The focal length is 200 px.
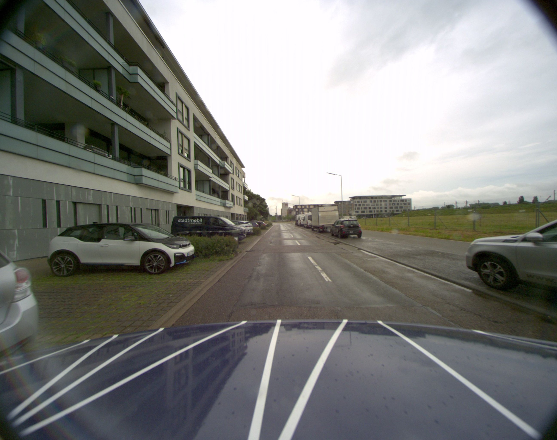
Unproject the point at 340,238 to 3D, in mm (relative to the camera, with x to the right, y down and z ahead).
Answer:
(4635, 1273, 14962)

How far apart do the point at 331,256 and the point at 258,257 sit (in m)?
3.26

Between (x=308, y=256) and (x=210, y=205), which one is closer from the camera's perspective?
(x=308, y=256)

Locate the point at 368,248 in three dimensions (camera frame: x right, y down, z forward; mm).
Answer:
(4695, 1361, 10336)

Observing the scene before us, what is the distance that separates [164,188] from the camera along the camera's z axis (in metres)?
16.3

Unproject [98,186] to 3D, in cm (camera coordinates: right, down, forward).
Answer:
(-1008, -197, 1088)

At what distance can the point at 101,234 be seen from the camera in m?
5.88

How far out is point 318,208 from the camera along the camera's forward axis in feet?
68.8

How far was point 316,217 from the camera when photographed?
2251 centimetres

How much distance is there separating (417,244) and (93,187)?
17.7 metres

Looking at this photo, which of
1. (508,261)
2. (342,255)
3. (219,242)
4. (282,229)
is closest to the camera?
(508,261)

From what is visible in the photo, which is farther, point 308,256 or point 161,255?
point 308,256

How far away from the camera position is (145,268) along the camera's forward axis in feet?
18.9

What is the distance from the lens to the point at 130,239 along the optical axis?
5.88 metres

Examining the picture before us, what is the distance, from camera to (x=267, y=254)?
365 inches

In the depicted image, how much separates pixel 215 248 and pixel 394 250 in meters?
8.09

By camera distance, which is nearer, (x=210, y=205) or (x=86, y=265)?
(x=86, y=265)

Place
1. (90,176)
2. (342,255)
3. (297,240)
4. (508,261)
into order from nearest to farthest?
1. (508,261)
2. (342,255)
3. (90,176)
4. (297,240)

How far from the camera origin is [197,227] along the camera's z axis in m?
13.1

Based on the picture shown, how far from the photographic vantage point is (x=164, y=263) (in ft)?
18.8

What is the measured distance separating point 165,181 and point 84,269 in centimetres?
1225

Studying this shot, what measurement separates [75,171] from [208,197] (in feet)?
60.5

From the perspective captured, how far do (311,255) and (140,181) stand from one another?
12.9 m
